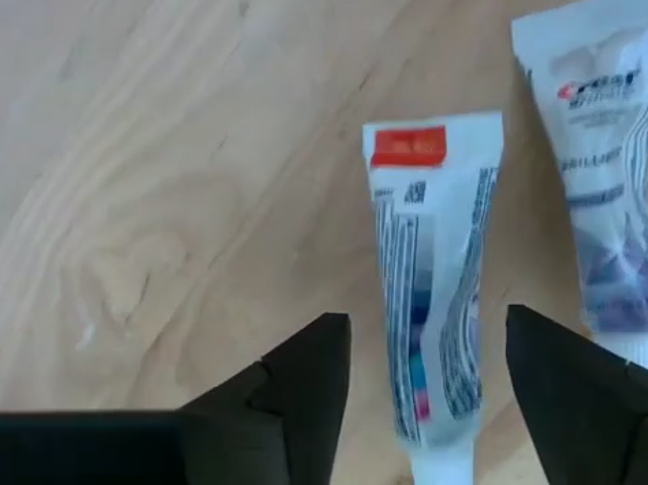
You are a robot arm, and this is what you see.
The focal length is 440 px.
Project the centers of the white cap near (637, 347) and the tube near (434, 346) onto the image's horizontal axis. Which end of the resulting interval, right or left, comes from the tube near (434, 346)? left
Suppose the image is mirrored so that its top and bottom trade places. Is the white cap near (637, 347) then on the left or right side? right
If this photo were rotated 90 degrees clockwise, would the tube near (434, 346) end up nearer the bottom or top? bottom
